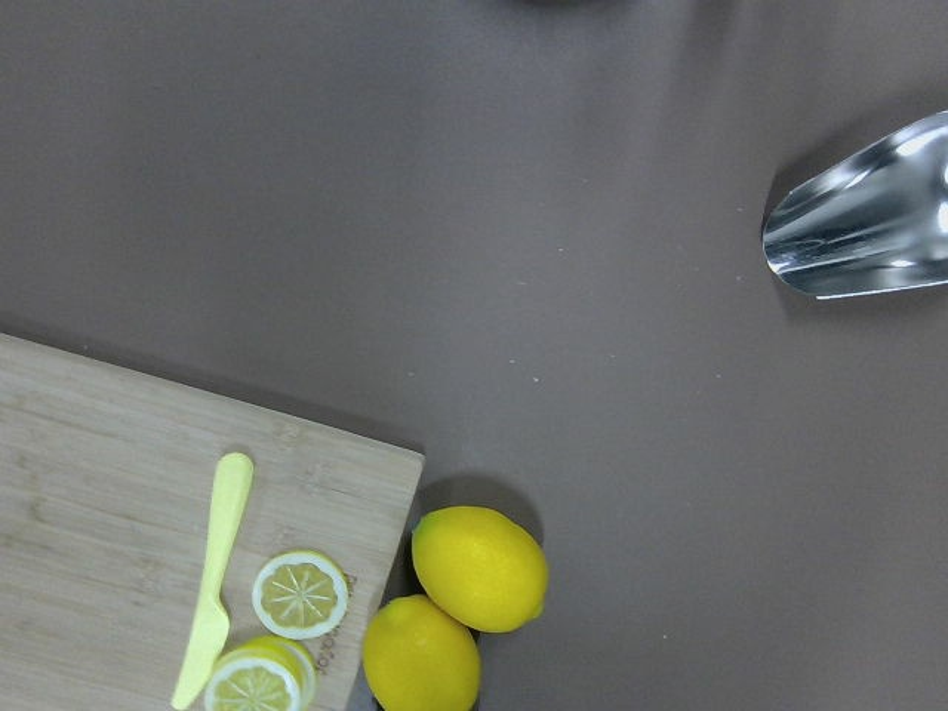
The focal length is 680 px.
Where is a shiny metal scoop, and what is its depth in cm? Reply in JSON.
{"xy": [864, 228], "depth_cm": 41.6}
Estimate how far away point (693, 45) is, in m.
0.417
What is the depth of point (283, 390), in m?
0.430
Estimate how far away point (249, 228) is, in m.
0.417
